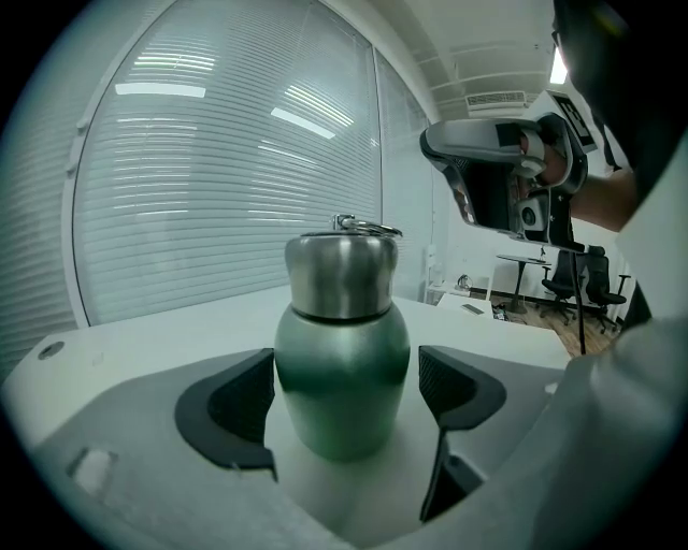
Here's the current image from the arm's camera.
Prompt: I'd like to know the distance between pixel 257,212 and pixel 462,227. Use centimeters.
Response: 305.2 centimetres

Prompt: Find the depth of pixel 407,148. Use centimeters.
Response: 101.7 centimetres

Prompt: Estimate the distance between the camera and pixel 257,212. Use centimeters.
Response: 40.4 centimetres

Prompt: Work out how far pixel 445,193 is from pixel 378,162. Use centimeters.
Response: 200.4 centimetres

Prompt: Compare the depth of pixel 226,263 and pixel 462,227; which is closer to the camera?
Response: pixel 226,263

Prompt: Estimate how far from the lens pixel 415,169 is. Use centimeters.
Response: 115.5 centimetres

Prompt: Pixel 378,162 or pixel 445,193, which one's closer?
Response: pixel 378,162

